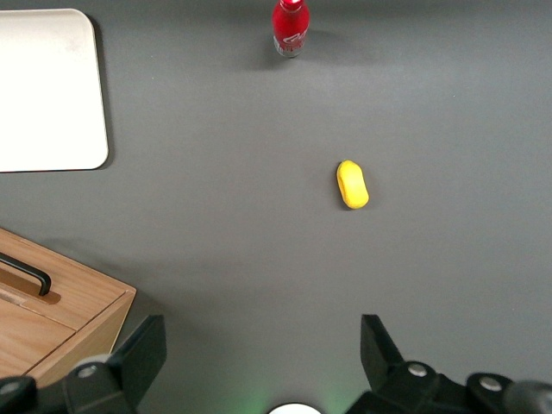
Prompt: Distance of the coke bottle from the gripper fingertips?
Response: 15.7 inches

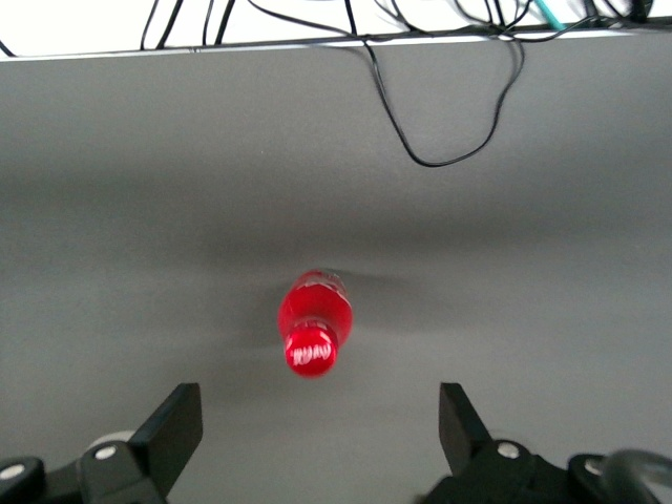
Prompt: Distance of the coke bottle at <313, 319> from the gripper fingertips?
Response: 3.1 inches

